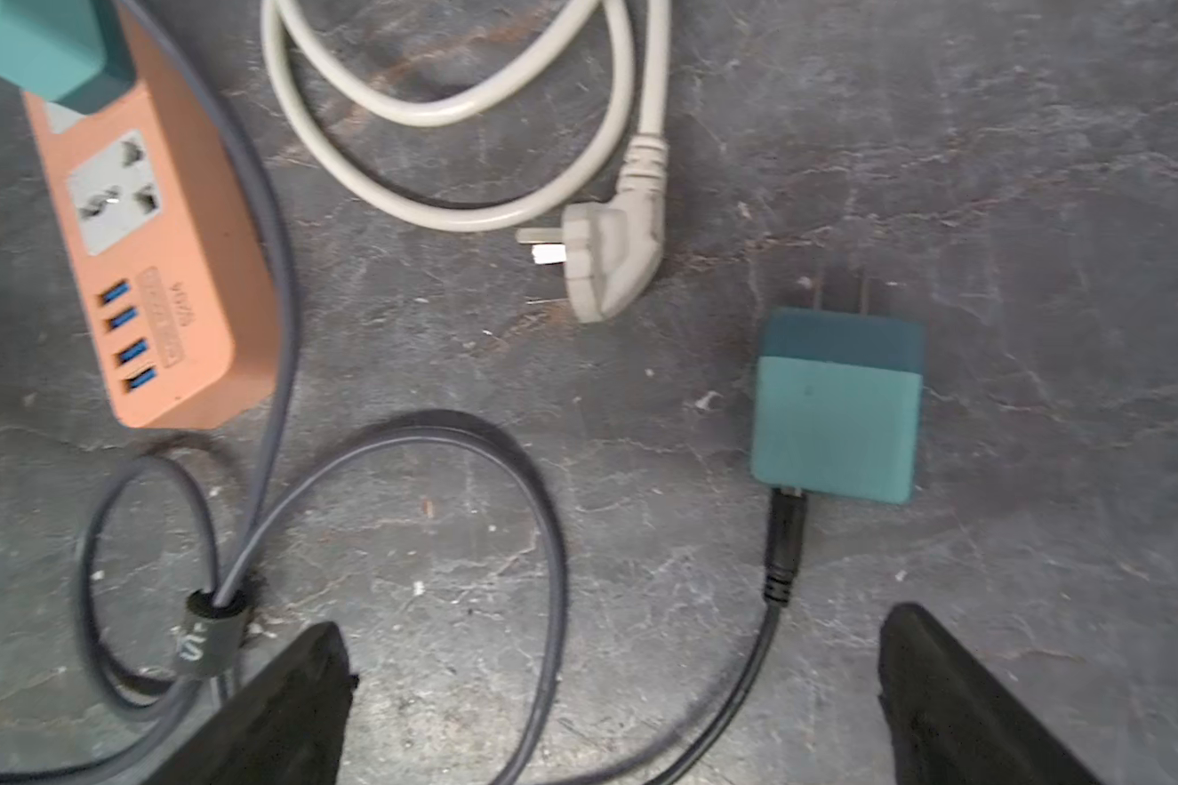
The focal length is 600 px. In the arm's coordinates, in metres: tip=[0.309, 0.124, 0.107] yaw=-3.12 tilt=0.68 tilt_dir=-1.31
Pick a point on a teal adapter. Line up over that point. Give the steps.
Teal adapter: at (838, 364)
Spot straight below the gripper: (664, 565)
Offset right in the image ≈ 0.050 m
Offset up in the image ≈ 0.054 m
Image right, in the arm's axes = (cos(yaw), sin(yaw)) = (cos(-3.12), sin(-3.12)) = (-1.000, -0.022)
Image up, in the arm's axes = (-sin(yaw), cos(yaw)) = (0.022, -1.000)
Move = offset right × image right + offset up × image up = 0.050 × (-1.000, -0.022) + 0.054 × (0.022, -1.000) = (-0.049, -0.055) m
Goal = tip + move = (0.309, 0.124) + (-0.049, -0.055) = (0.260, 0.069) m
Length of the move = √((-0.049)² + (-0.055)²) = 0.074 m
Lined up before moving (within 0.02 m)? 0.074 ≥ 0.02, so no
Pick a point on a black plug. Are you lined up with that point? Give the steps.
Black plug: at (785, 541)
Spot straight below the gripper: (664, 565)
Offset right in the image ≈ 0.036 m
Offset up in the image ≈ 0.008 m
Image right, in the arm's axes = (cos(yaw), sin(yaw)) = (cos(-3.12), sin(-3.12)) = (-1.000, -0.022)
Image up, in the arm's axes = (-sin(yaw), cos(yaw)) = (0.022, -1.000)
Move = offset right × image right + offset up × image up = 0.036 × (-1.000, -0.022) + 0.008 × (0.022, -1.000) = (-0.036, -0.009) m
Goal = tip + move = (0.309, 0.124) + (-0.036, -0.009) = (0.273, 0.115) m
Length of the move = √((-0.036)² + (-0.009)²) = 0.037 m
Lined up (within 0.02 m)? 0.037 ≥ 0.02, so no
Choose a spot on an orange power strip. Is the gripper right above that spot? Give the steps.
Orange power strip: at (168, 264)
Spot straight below the gripper: (664, 565)
Offset right in the image ≈ -0.163 m
Offset up in the image ≈ 0.090 m
Image right, in the arm's axes = (cos(yaw), sin(yaw)) = (cos(-3.12), sin(-3.12)) = (-1.000, -0.022)
Image up, in the arm's axes = (-sin(yaw), cos(yaw)) = (0.022, -1.000)
Move = offset right × image right + offset up × image up = -0.163 × (-1.000, -0.022) + 0.090 × (0.022, -1.000) = (0.165, -0.086) m
Goal = tip + move = (0.309, 0.124) + (0.165, -0.086) = (0.474, 0.038) m
Length of the move = √(0.165² + (-0.086)²) = 0.186 m
Lined up (within 0.02 m)? 0.186 ≥ 0.02, so no
